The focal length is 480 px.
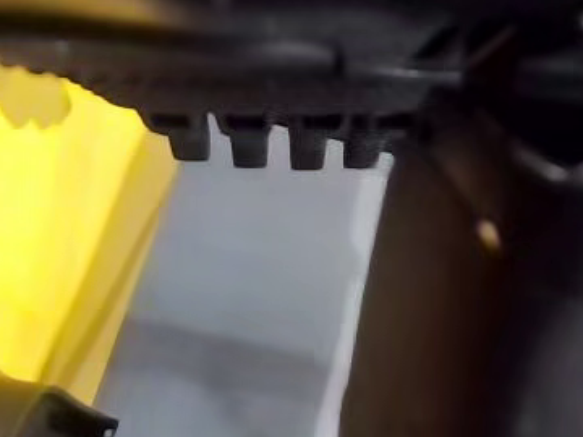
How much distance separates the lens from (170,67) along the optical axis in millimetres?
56

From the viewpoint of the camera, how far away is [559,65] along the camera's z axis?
0.167ft

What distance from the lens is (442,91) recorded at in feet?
0.187

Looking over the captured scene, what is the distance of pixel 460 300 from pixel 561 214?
0.013m

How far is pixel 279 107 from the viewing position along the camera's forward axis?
2.76 inches

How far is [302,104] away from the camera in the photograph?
68 millimetres

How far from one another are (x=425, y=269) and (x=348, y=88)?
0.024 meters

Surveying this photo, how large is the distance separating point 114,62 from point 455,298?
0.151 feet

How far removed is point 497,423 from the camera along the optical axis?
0.048 m

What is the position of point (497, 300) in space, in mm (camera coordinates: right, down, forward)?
(19, 8, 46)

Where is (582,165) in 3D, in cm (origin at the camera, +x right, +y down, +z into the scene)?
(2.8, -0.5, 4.7)

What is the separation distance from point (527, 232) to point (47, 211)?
259mm

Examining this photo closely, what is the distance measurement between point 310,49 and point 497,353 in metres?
0.036

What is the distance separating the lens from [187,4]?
0.047 meters

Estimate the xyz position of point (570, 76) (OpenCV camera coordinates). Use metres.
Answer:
(0.029, -0.015, 0.051)

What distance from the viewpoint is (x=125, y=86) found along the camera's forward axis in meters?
0.063

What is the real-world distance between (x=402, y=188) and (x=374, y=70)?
1.6 cm

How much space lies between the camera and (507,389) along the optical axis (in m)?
0.047
